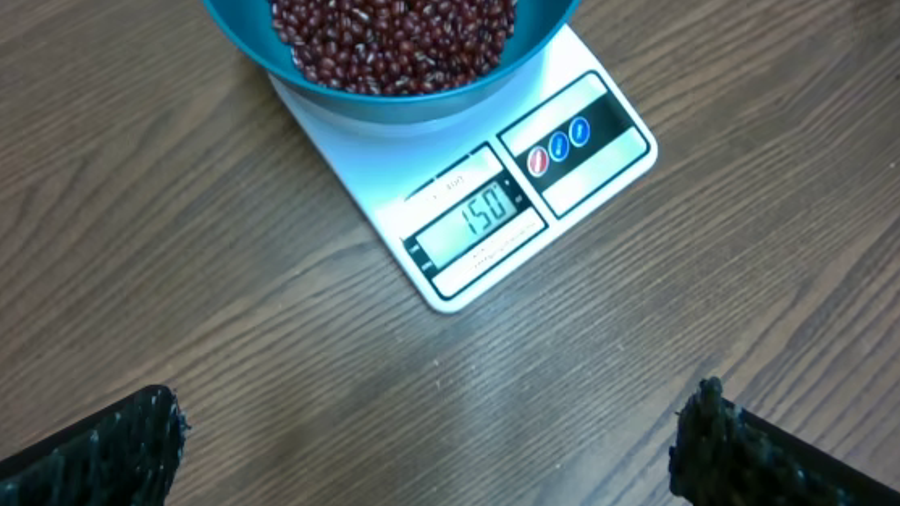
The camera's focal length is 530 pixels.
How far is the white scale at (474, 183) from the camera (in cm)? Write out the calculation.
True size ≈ 15.1 cm
Edge pixels: (357, 202), (582, 42)
Size in pixels = √((582 − 357)² + (202 − 42)²) = 276 px
Distance from the camera = focal length × true size ÷ size in pixels = 530 × 15.1 ÷ 276 = 29.0 cm
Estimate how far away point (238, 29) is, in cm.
21.7
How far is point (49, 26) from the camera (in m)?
0.307
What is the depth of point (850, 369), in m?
0.278
